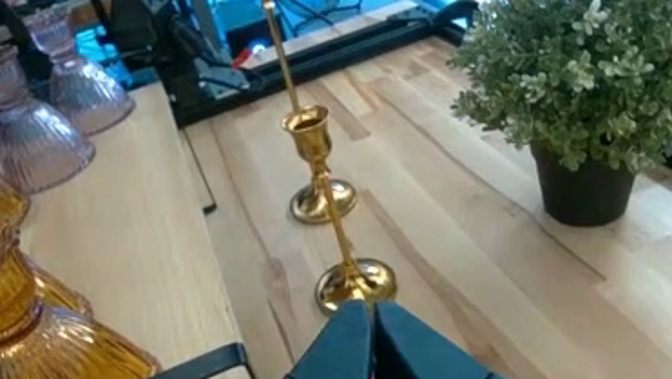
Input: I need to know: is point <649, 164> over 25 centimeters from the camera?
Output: Yes
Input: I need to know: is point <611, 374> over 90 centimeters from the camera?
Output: No
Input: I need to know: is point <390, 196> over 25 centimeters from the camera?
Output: Yes
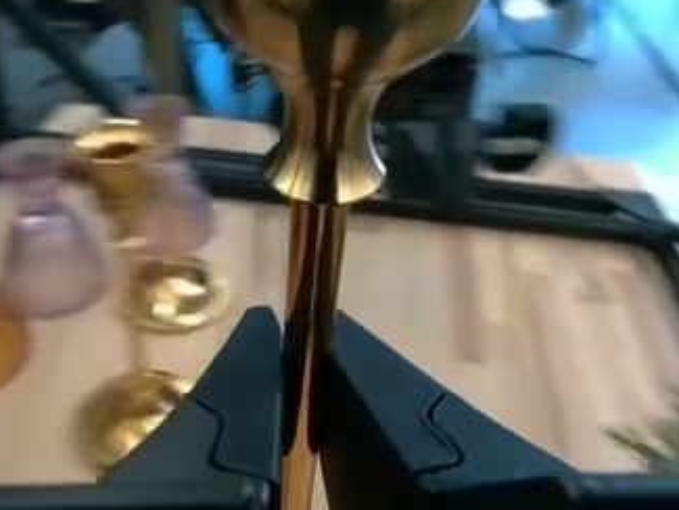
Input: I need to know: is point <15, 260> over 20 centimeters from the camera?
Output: Yes
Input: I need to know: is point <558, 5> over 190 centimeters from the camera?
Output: Yes
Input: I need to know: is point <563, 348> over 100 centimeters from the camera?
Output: No
